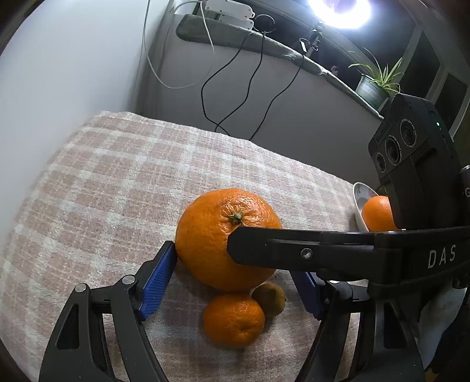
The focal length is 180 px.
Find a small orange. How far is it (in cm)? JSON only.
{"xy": [232, 318], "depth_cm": 8.2}
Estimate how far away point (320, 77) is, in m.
0.394
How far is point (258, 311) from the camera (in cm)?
9.0
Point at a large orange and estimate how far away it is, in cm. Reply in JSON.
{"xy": [206, 224], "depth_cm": 9.7}
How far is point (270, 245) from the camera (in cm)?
7.5
